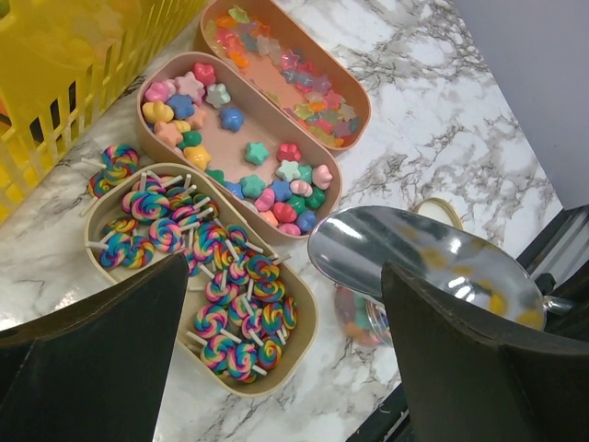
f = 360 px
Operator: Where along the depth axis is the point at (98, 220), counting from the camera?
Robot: Around 26.0 cm.
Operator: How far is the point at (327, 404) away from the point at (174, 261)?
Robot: Around 25.9 cm.
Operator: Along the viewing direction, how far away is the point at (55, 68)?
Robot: Around 16.5 cm.
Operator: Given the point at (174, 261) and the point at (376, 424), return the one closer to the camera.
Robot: The point at (174, 261).
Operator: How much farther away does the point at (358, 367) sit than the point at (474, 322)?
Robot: Around 27.5 cm.
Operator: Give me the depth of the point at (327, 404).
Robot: Around 33.2 cm.
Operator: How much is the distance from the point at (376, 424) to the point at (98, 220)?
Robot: Around 31.4 cm.
